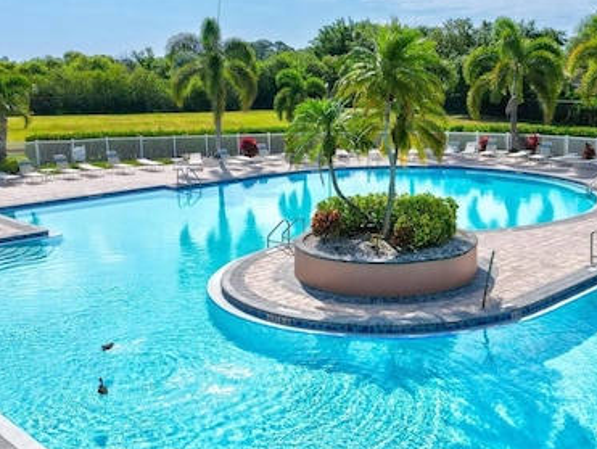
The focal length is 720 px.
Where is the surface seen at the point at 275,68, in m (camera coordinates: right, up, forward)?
(-1.83, 12.98, 59.34)

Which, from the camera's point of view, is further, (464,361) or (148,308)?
(148,308)

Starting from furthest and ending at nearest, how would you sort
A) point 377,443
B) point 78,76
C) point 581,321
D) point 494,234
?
point 78,76 > point 494,234 > point 581,321 > point 377,443

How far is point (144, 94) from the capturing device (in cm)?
5442

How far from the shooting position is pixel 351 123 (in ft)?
44.1

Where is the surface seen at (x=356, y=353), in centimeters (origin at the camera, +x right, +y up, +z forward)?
(88, -194, 1085)

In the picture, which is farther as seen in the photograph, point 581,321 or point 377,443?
point 581,321

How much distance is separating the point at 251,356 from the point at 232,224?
9710 mm

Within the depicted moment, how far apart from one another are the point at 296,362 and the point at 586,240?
28.9ft

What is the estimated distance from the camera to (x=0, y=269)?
16.4m

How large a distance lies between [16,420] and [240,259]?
22.3ft

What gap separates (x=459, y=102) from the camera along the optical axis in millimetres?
47150

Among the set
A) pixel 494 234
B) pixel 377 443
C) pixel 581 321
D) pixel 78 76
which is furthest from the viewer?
pixel 78 76

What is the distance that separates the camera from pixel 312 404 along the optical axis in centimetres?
939

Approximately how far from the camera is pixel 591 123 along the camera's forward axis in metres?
35.2

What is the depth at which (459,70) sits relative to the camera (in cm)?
4758

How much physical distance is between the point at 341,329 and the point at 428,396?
7.75ft

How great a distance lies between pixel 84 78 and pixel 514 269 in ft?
151

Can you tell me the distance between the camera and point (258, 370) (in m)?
10.5

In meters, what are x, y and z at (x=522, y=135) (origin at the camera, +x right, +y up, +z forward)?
(10.20, 4.03, 31.77)

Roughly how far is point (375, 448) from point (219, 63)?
78.2ft

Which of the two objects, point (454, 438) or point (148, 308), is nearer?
point (454, 438)

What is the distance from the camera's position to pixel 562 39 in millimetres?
53163
